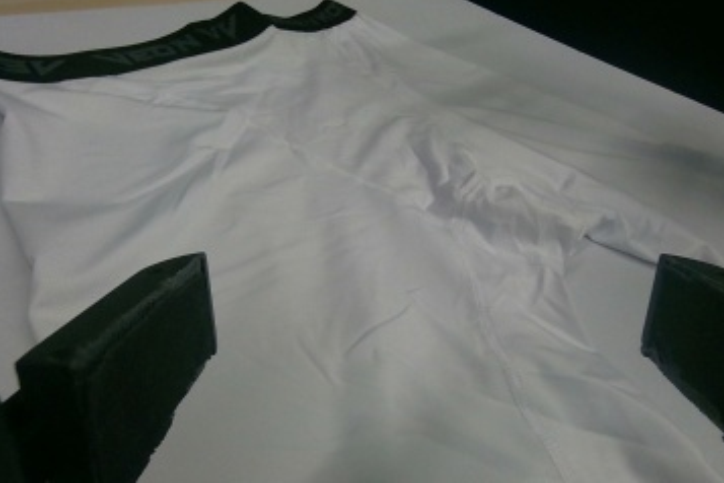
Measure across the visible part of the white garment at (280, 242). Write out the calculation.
Real size ≈ 36.3 cm
Opposite edges: (21, 242), (702, 242)
Size in pixels = 702 − 21 = 681 px
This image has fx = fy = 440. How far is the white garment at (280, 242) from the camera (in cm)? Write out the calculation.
Depth = focal length × real size / size in pixels = 440 × 36.3 / 681 = 23.5 cm
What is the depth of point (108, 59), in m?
0.286
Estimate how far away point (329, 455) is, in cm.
14.4
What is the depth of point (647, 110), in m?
0.451
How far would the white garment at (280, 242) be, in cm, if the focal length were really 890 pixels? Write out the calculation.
Depth = focal length × real size / size in pixels = 890 × 36.3 / 681 = 47.4 cm
